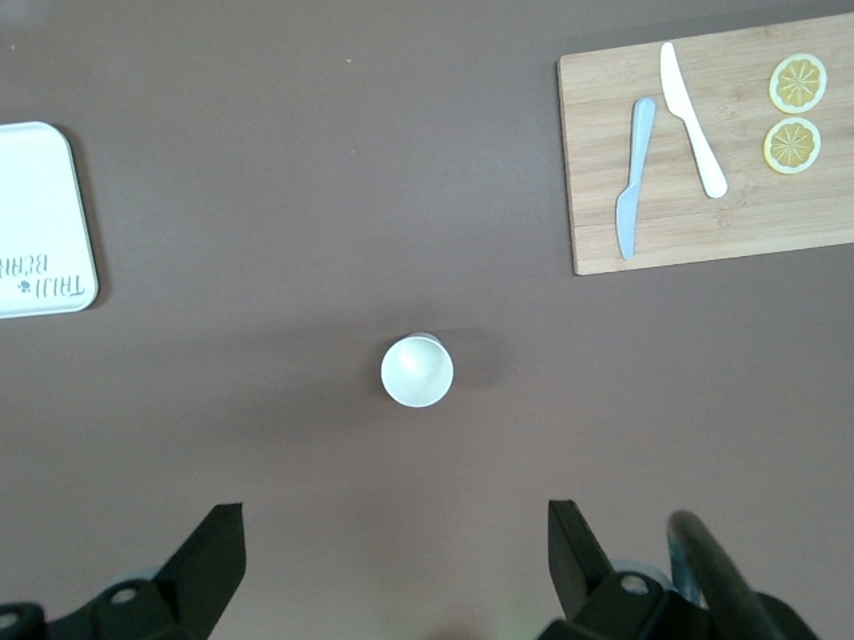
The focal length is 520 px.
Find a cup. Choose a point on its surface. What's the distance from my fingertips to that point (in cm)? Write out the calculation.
Where the fingertips would meet: at (396, 510), depth ≈ 16.4 cm
Cup: at (416, 372), depth ≈ 56.2 cm
Forward = object depth − fingertip depth = 56.2 − 16.4 = 39.8 cm
Right of the fingertips ≈ -0.3 cm
Down from the fingertips ≈ -0.5 cm
Distance = √(forward² + right² + down²) = √(39.8² + (-0.3)² + (-0.5)²) = 39.8 cm
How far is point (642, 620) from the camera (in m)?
0.09
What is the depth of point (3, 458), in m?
0.67
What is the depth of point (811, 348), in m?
0.60
